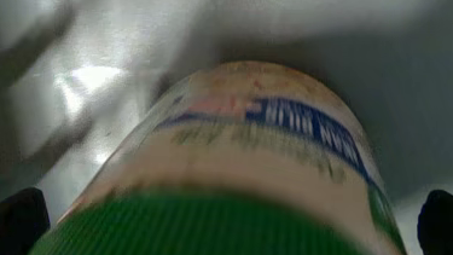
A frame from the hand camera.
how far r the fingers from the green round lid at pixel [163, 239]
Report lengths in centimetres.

About 5 centimetres.

